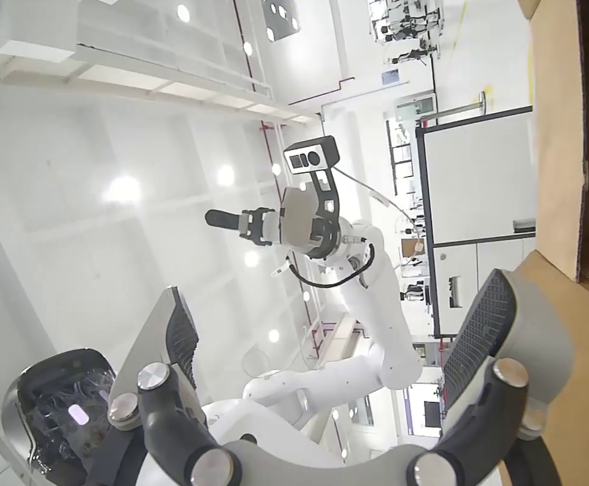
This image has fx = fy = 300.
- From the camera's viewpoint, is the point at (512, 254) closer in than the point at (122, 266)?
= Yep
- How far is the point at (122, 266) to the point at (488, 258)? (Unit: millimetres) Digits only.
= 4671
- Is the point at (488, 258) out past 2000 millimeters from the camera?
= Nope
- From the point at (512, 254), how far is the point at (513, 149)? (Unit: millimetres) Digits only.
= 312
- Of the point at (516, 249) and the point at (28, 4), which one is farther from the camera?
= point at (28, 4)
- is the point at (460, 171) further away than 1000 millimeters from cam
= Nope
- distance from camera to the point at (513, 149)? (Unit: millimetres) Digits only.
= 766
